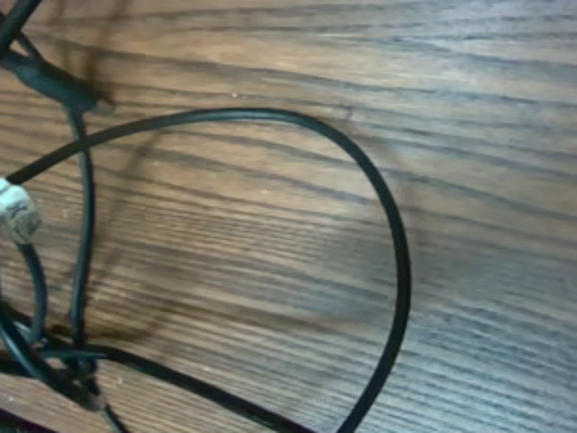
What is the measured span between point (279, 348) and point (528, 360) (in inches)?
3.10

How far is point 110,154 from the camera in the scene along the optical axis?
0.712ft

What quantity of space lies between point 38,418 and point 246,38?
7.57 inches

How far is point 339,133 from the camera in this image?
0.182 m

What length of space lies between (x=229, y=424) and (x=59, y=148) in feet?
0.392

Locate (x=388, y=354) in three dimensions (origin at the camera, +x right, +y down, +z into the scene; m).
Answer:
(0.031, 0.043, 0.189)

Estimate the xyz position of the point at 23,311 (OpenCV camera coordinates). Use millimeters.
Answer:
(-112, 40, 253)

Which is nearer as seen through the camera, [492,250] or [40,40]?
[492,250]

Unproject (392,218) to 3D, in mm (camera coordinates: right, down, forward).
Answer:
(30, 1, 181)

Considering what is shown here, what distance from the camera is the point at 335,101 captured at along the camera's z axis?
182 mm

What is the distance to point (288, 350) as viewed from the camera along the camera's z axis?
0.678 feet

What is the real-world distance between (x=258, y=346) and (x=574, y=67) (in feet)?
0.419

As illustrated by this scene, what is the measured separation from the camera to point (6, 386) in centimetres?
26.9

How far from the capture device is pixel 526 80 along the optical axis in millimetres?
161

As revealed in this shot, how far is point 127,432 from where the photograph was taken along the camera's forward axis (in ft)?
0.806

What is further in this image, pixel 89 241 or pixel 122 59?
pixel 89 241

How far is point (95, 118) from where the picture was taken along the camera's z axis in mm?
216

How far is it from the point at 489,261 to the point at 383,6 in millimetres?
76

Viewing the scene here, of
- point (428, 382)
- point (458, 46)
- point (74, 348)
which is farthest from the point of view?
point (74, 348)

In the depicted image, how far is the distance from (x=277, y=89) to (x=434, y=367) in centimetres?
9.7

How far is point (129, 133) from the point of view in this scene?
0.210m

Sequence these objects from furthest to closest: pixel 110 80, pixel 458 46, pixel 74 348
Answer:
pixel 74 348 > pixel 110 80 > pixel 458 46

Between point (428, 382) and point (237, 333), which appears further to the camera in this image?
point (237, 333)
